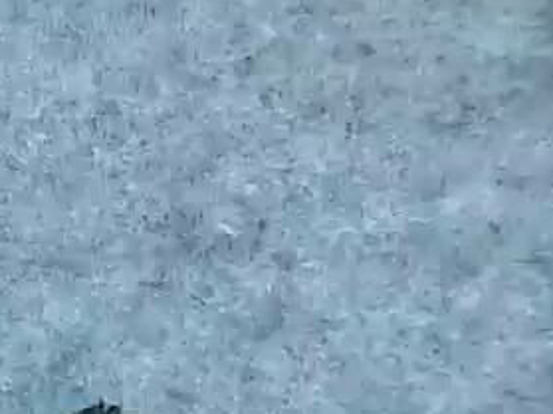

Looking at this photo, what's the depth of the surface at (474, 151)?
13.2 centimetres
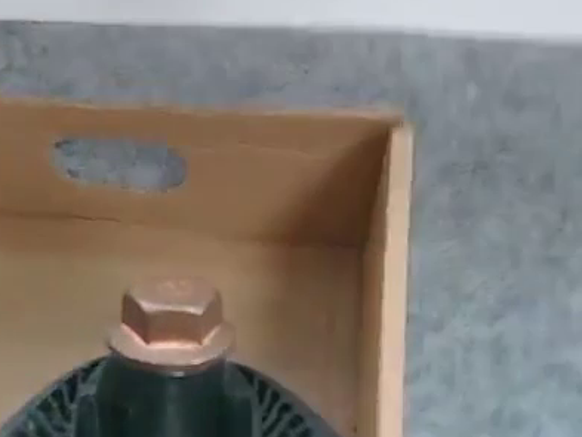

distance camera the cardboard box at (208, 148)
21.6 centimetres
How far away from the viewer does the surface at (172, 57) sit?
30.7 centimetres
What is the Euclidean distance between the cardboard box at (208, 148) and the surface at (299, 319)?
6.8 centimetres
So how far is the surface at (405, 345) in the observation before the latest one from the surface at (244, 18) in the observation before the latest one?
5.2 centimetres
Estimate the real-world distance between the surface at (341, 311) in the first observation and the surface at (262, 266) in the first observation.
1.3 centimetres
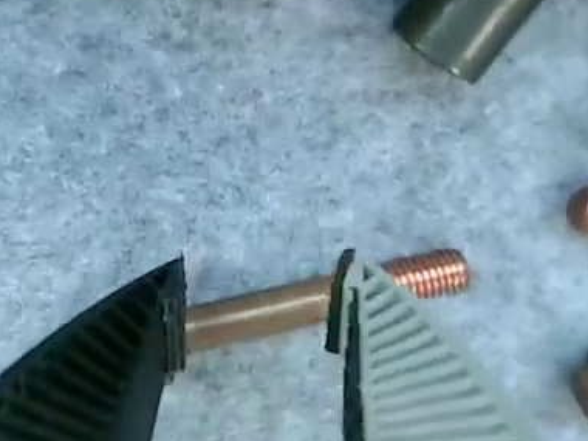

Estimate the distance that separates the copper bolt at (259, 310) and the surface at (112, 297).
4.1 centimetres
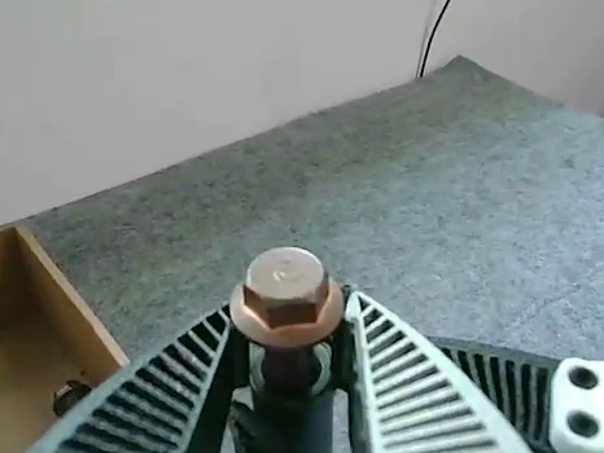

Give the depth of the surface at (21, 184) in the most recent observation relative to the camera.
43.3 centimetres
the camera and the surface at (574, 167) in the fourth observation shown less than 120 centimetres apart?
yes
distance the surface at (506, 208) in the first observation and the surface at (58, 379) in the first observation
6.7 centimetres
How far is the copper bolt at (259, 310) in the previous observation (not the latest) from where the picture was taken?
14.7 centimetres
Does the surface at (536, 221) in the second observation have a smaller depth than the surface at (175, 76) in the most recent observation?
yes
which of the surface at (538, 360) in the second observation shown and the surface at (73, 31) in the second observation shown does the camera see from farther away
the surface at (73, 31) in the second observation shown
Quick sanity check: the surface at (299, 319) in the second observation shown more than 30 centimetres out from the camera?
no
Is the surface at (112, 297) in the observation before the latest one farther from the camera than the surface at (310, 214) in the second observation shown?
no
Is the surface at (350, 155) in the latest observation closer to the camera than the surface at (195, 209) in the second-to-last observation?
no
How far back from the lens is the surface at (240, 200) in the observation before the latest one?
13.8 centimetres
